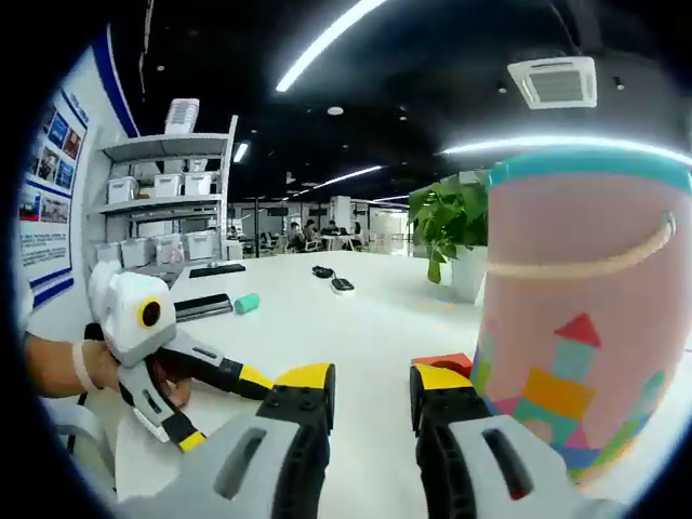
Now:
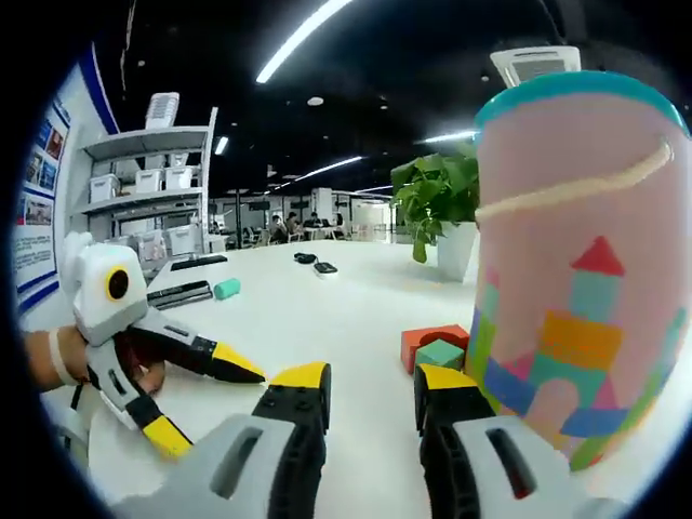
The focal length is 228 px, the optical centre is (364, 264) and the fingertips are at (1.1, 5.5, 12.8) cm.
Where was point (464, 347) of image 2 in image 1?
[467, 376]
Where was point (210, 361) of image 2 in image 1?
[237, 382]
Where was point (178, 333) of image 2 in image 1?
[207, 355]
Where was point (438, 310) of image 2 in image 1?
[448, 333]
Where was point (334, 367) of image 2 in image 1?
[339, 371]
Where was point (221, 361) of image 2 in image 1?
[247, 382]
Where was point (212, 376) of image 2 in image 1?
[238, 394]
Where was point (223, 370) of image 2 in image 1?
[249, 389]
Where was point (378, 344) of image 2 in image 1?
[390, 368]
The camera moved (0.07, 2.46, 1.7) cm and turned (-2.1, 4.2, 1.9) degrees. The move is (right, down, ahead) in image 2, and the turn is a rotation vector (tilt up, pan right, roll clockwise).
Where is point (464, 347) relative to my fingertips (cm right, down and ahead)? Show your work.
Same point in image 1: (467, 376)
Lens distortion: too large to triangulate
Estimated depth ≈ 17.2 cm
Right of the camera ≈ 8.5 cm
Down from the camera ≈ 7.1 cm
From the fingertips = (right, down, depth) − fingertips = (8.5, 7.1, 17.2) − (1.1, 5.5, 12.8) = (7.4, 1.6, 4.4) cm
Would the fingertips close on that exact spot? no
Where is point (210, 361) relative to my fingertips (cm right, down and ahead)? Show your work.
Same point in image 1: (237, 382)
Lens distortion: too large to triangulate
Estimated depth ≈ 13.8 cm
Right of the camera ≈ -12.3 cm
Down from the camera ≈ 7.8 cm
From the fingertips = (right, down, depth) − fingertips = (-12.3, 7.8, 13.8) − (1.1, 5.5, 12.8) = (-13.4, 2.3, 1.0) cm
Would the fingertips close on that exact spot? no
